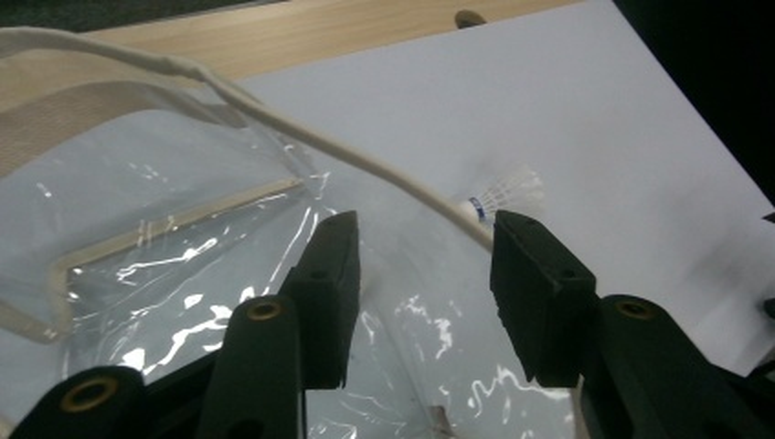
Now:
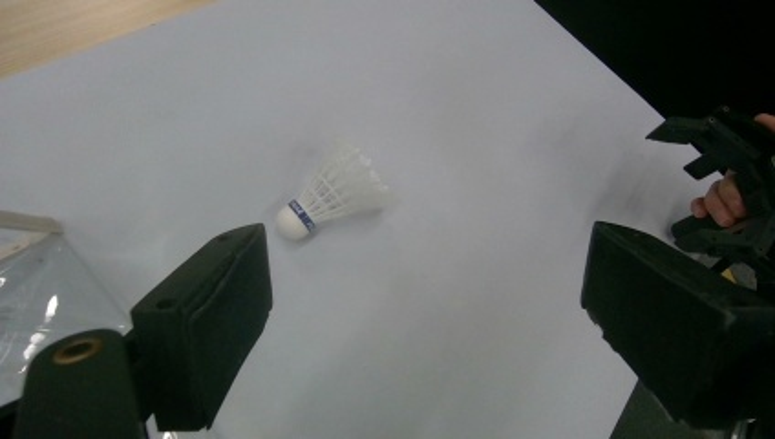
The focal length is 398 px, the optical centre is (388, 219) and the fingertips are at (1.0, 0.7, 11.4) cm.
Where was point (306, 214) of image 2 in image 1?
[482, 210]
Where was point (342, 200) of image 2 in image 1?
[511, 206]
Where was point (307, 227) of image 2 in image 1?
[480, 219]
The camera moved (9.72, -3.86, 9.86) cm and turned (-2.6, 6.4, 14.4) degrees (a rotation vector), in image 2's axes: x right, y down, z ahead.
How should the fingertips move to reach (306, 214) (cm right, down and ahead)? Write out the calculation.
In image 1: (482, 210)
Lens distortion: small
With the camera's turn undone = (482, 210) rotated by (2.6, -6.4, -14.4) degrees = (429, 175)
Disparity in x = 429 - 306 = 123 px
Pixels from centre = 429 - 388 = 41 px
Depth = (focal length * move right - pixels from centre * move ahead) / disparity = (398 * 9.72 - 41 * 9.86) / 123 = (3868.56 - 404.26) / 123 = 3464.3 / 123 = 28.2 cm
Right of the camera = (x - centre x) * depth / focal length = (306 - 388) * 28.2 / 398 = -5.8 cm
Down from the camera = (y - centre y) * depth / focal length = (214 - 219) * 28.2 / 398 = -0.4 cm
From the fingertips = (right, down, depth) - fingertips = (-5.8, -0.4, 28.2) - (1.0, 0.7, 11.4) = (-6.8, -1.1, 16.8) cm
Between the fingers? no
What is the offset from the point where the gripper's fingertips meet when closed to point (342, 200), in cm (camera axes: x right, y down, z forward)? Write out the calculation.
In image 1: (511, 206)
Lens distortion: small
With the camera's turn undone = (511, 206) rotated by (2.6, -6.4, -14.4) degrees = (455, 165)
Disparity in x = 455 - 342 = 113 px
Pixels from centre = 455 - 388 = 67 px
Depth = (focal length * move right - pixels from centre * move ahead) / disparity = (398 * 9.72 - 67 * 9.86) / 113 = (3868.56 - 660.62) / 113 = 3207.94 / 113 = 28.4 cm
Right of the camera = (x - centre x) * depth / focal length = (342 - 388) * 28.4 / 398 = -3.3 cm
Down from the camera = (y - centre y) * depth / focal length = (200 - 219) * 28.4 / 398 = -1.4 cm
From the fingertips = (right, down, depth) - fingertips = (-3.3, -1.4, 28.4) - (1.0, 0.7, 11.4) = (-4.3, -2.1, 17.0) cm
Between the fingers? no
